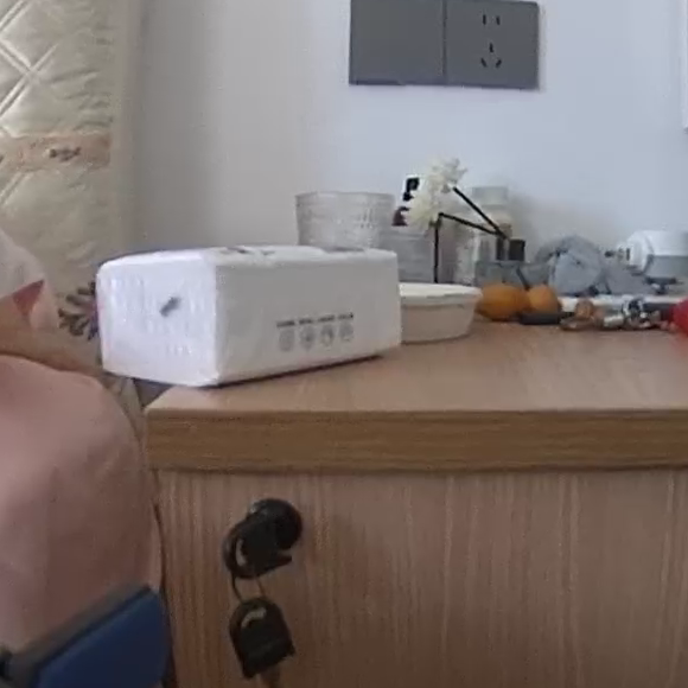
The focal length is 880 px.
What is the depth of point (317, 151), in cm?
75.4
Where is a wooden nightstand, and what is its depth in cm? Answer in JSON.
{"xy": [537, 520], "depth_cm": 36.0}
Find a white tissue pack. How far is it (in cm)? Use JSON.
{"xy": [182, 316], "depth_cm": 37.1}
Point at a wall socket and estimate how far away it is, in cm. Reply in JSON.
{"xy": [492, 37], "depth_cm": 75.4}
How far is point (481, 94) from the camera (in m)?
0.763
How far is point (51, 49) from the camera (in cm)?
58.4
